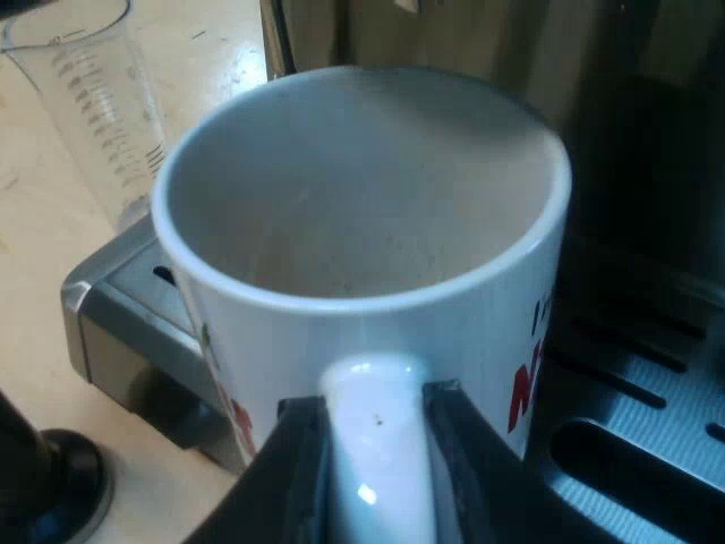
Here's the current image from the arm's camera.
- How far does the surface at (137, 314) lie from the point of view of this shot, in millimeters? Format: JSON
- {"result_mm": 248}
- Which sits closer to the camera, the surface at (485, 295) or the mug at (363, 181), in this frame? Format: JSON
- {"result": "surface at (485, 295)"}
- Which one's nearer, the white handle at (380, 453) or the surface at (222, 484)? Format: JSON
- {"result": "white handle at (380, 453)"}
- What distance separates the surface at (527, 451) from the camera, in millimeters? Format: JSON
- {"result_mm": 200}
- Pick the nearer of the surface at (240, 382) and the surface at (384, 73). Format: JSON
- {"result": "surface at (240, 382)"}
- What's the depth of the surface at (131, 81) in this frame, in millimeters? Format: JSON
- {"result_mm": 294}
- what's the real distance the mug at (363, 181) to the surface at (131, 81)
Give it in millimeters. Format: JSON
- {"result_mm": 164}
